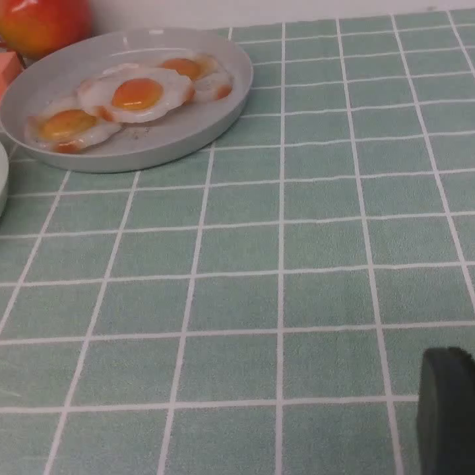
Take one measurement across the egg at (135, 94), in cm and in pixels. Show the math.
True size ~ 8.7 cm
Edges: (77, 100), (193, 89)
Size in the image = sqrt((193 - 77)**2 + (100 - 89)**2) = 117 px
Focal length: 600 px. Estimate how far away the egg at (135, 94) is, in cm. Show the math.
Distance from the camera = focal length * true size / size in the image = 600 * 8.7 / 117 = 44.6 cm
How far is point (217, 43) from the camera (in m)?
0.484
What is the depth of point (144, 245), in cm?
34.3
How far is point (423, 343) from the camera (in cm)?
27.4
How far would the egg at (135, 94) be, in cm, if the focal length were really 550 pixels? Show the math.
Distance from the camera = focal length * true size / size in the image = 550 * 8.7 / 117 = 40.9 cm
